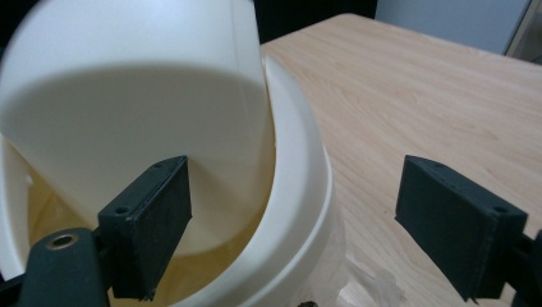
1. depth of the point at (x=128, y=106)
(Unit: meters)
0.113
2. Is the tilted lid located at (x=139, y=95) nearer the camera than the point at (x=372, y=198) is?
yes
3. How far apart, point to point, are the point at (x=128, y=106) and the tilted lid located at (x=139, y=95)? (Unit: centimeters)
0.7
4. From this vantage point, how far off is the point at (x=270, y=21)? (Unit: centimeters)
139.4
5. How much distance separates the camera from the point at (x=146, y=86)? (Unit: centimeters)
10.9
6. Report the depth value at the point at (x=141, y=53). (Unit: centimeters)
10.6
